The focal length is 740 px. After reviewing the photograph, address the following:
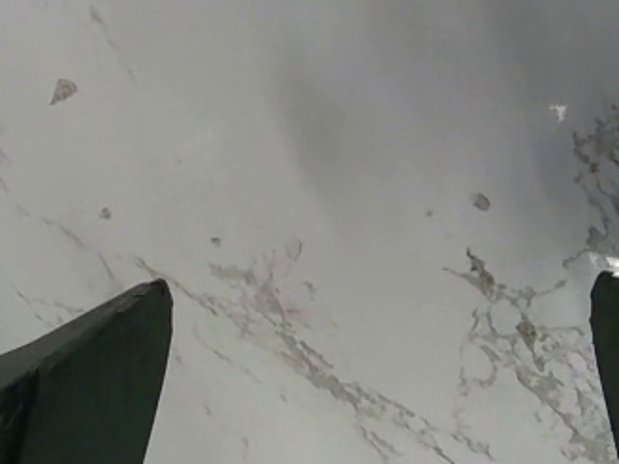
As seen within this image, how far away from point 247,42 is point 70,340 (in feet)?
0.322

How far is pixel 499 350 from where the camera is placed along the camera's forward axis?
0.183m

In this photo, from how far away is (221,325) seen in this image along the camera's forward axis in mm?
226

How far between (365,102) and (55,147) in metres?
0.105

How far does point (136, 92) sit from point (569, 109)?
0.384 ft

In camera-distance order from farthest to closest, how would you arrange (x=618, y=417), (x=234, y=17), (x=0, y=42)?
(x=0, y=42)
(x=234, y=17)
(x=618, y=417)

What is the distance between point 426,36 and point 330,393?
0.350ft

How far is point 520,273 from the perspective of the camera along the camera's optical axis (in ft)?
0.564

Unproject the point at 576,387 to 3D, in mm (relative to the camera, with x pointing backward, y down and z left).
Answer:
(-176, 38, -65)

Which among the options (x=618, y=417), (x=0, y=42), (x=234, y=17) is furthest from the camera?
(x=0, y=42)

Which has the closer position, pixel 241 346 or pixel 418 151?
pixel 418 151

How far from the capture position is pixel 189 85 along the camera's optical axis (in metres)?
0.198

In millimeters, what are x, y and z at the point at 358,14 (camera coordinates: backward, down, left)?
(-167, -50, -11)

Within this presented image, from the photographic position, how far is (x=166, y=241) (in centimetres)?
22.3

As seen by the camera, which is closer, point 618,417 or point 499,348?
point 618,417

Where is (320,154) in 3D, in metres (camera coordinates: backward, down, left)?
(-0.186, -0.019, -0.003)

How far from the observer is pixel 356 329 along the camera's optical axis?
0.201 meters

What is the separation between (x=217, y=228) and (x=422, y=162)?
6.6cm

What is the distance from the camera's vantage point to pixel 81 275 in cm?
24.6

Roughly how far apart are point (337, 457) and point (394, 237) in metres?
0.077

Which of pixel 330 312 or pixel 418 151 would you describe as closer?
pixel 418 151

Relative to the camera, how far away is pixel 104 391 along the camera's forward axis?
0.390 ft

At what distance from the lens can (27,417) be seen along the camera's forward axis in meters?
0.096
